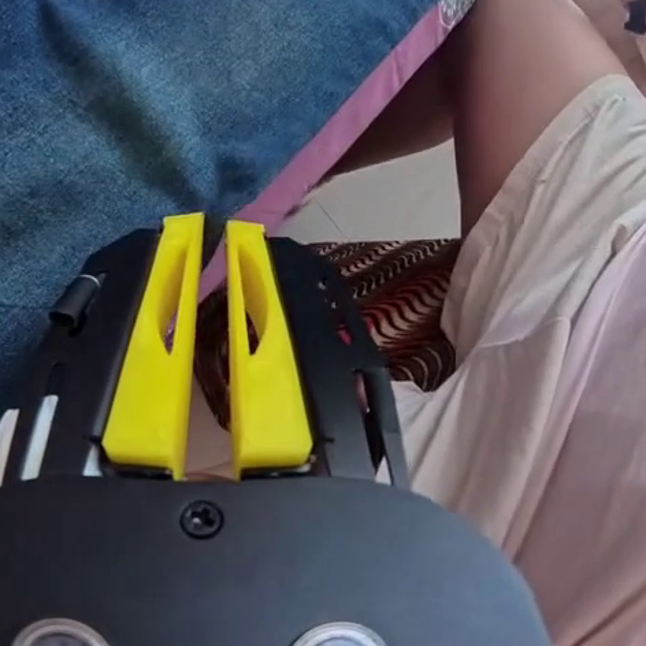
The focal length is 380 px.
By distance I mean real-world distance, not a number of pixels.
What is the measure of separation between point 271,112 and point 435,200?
101.1 centimetres

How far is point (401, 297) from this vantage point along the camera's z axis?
1.365ft

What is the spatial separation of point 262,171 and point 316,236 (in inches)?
25.53

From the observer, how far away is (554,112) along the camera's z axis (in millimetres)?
263

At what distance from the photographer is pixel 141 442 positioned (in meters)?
0.06

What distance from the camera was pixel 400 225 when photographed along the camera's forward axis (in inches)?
39.79

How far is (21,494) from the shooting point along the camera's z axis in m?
0.05

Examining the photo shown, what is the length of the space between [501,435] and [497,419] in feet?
0.03

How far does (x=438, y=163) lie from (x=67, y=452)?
4.005ft

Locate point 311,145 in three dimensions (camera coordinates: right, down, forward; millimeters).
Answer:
(-4, -115, 237)

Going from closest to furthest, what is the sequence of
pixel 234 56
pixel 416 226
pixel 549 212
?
pixel 234 56 → pixel 549 212 → pixel 416 226

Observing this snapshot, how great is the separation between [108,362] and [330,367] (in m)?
0.05

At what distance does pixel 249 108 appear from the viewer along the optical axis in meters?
0.18

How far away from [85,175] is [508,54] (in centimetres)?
37.8

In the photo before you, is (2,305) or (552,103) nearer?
(2,305)

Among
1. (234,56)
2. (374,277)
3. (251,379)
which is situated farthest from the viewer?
(374,277)

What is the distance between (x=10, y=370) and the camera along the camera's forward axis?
5.41 inches

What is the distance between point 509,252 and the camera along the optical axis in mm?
267

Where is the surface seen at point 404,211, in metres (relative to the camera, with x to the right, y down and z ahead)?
(0.227, -0.287, 1.019)

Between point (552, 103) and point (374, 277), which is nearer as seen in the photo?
point (552, 103)

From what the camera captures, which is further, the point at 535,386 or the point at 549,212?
the point at 549,212

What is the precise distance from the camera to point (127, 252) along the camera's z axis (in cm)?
9.2

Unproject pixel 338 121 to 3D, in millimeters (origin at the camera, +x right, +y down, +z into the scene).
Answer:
(16, -138, 246)
